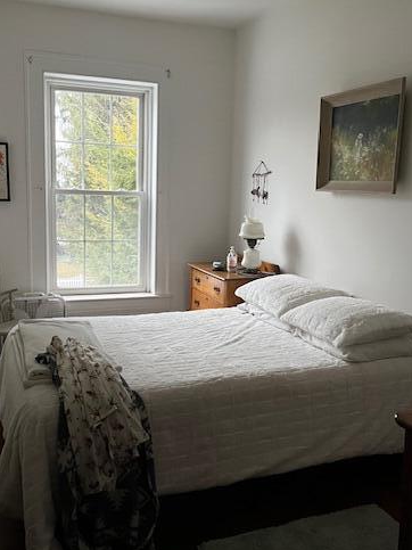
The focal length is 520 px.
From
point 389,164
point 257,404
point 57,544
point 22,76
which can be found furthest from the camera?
point 22,76

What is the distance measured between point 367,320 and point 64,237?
2666 mm

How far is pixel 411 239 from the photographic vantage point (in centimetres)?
285

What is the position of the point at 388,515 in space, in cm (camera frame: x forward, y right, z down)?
(234, 80, 105)

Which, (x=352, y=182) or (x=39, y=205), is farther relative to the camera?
(x=39, y=205)

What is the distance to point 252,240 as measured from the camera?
4119mm

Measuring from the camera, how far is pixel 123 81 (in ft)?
13.9

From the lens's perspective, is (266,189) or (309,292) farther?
(266,189)

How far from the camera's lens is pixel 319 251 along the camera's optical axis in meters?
3.63

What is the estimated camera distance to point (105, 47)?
4142mm

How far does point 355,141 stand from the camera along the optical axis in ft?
10.5

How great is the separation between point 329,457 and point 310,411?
9.3 inches

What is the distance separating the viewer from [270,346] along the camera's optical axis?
2782mm

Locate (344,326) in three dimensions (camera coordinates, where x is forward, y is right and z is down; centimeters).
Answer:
(264, 68, 25)

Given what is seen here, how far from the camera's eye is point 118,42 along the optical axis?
419cm

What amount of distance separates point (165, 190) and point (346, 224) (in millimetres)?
1759

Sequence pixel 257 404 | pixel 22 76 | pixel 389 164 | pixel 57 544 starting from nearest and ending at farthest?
1. pixel 57 544
2. pixel 257 404
3. pixel 389 164
4. pixel 22 76

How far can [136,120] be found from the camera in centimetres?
448

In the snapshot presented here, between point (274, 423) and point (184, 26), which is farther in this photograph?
point (184, 26)

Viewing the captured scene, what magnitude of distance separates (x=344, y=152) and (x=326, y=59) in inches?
27.1

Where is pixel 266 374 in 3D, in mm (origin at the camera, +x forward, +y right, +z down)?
(2365, 271, 443)

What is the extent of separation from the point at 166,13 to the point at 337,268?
2415 millimetres

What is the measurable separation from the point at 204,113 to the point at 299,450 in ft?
10.4
